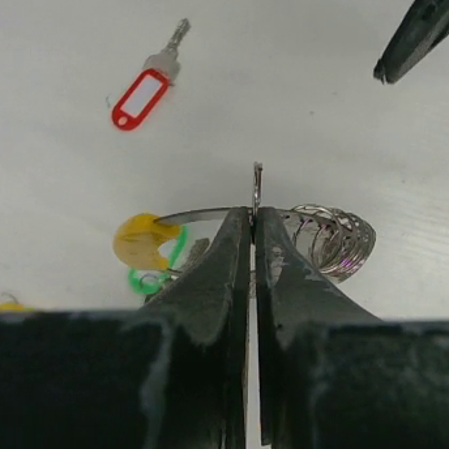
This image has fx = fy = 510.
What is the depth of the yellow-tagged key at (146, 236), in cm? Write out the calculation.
True span ≈ 3.3 cm
Edge pixels: (136, 268), (154, 214)
Apparent span = √((154 − 136)² + (268 − 214)²) = 57 px
Distance from the camera = focal length × true span ÷ apparent span = 510 × 3.3 ÷ 57 = 29.5 cm
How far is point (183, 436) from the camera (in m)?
0.039
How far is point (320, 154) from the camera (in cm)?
31.9
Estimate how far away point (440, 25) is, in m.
0.115
